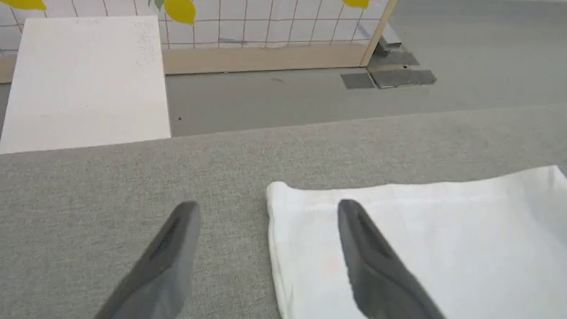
The photo places the garment seen at [483, 301] at a depth of 19.2cm.
The photo places the spot at pixel [141, 122] at a depth of 49.6cm.
The photo places the spot at pixel [280, 276] at a depth of 18.0cm.
The photo places the rigid white box seen at [87, 84] at a depth of 51.7cm.
The photo places the spot at pixel [431, 174] at a depth of 24.8cm.
